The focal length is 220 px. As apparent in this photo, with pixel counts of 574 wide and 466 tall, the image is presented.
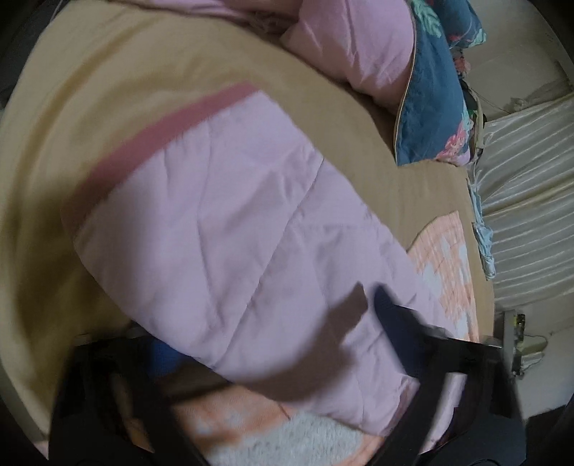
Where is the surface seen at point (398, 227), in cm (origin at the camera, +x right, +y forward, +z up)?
(14.7, 26.6, 0.1)

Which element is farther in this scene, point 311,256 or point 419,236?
point 419,236

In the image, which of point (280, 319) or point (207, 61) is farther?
point (207, 61)

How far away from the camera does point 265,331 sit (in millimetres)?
96

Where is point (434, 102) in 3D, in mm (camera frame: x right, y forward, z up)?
(237, 254, 202)

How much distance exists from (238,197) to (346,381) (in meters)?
0.129

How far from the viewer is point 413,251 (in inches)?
10.88

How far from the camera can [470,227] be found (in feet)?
2.214

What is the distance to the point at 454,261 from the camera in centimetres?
39.2

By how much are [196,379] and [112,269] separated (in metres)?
0.070

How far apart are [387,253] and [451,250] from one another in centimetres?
36.3

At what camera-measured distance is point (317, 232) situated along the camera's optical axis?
130 mm

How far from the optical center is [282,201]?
123 mm

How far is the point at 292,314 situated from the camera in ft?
0.350

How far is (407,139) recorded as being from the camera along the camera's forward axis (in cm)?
30.6

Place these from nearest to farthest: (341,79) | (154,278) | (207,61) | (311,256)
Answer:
(154,278) < (311,256) < (207,61) < (341,79)

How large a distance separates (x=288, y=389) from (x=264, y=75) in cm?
26.4
